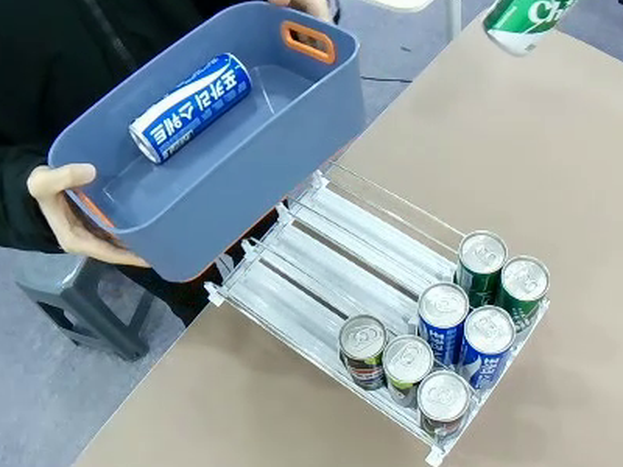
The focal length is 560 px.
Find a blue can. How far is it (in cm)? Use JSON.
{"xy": [443, 307], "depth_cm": 55.4}
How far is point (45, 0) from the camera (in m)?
0.496
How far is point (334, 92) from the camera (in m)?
0.491
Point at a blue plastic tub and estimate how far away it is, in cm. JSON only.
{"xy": [239, 162], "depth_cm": 46.7}
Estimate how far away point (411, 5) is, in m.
0.946
